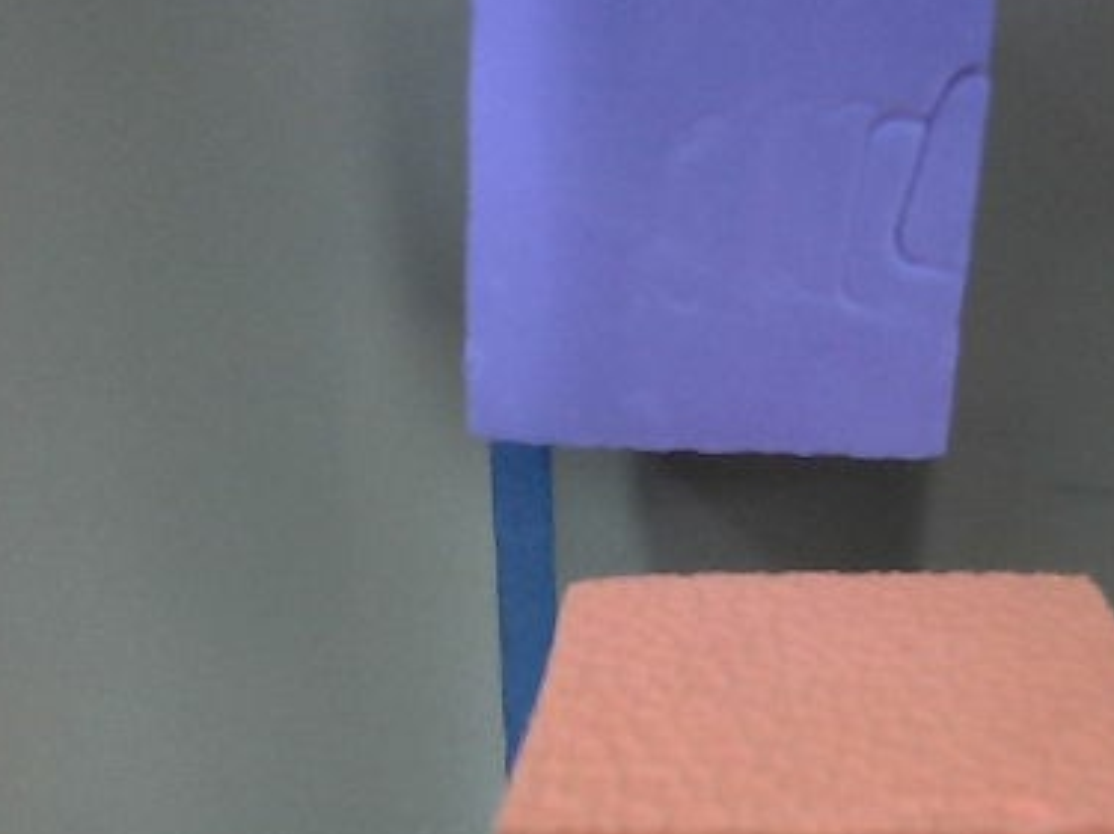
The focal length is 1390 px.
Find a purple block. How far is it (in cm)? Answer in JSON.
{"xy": [732, 99], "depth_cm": 15.3}
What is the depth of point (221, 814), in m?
0.246
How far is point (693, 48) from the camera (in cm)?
15.2
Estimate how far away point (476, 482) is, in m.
0.229
